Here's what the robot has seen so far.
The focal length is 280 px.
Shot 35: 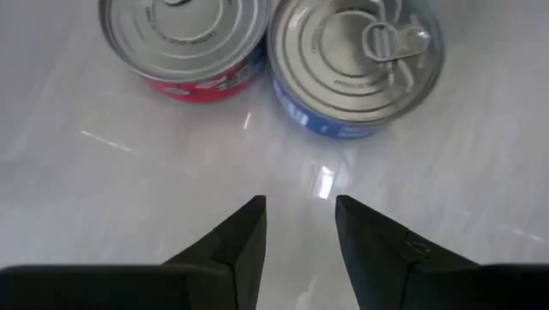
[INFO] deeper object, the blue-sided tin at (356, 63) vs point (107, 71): point (107, 71)
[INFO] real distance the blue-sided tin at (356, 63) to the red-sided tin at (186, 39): 8.4 centimeters
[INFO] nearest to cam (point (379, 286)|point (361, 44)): point (379, 286)
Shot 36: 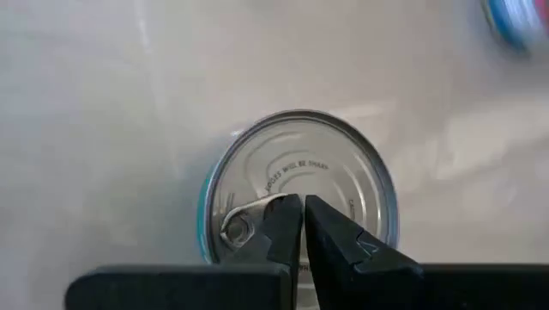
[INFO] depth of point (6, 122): 10.3 centimeters
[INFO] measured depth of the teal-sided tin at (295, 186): 11.3 centimeters
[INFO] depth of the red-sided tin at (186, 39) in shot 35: 13.7 centimeters
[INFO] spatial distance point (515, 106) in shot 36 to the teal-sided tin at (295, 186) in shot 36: 22.4 centimeters
